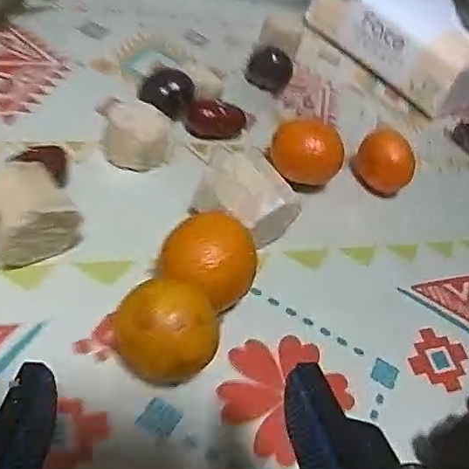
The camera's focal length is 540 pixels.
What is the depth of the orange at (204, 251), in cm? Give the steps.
Actual size ~ 3.2 cm
Opposite edges: (172, 231), (252, 281)
Size in the image = sqrt((252 - 172)**2 + (281 - 231)**2) = 94 px
Depth = focal length * actual size / size in the image = 540 * 3.2 / 94 = 18.4 cm
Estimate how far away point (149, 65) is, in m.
0.310
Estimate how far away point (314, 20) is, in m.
0.407
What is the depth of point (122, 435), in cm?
16.1
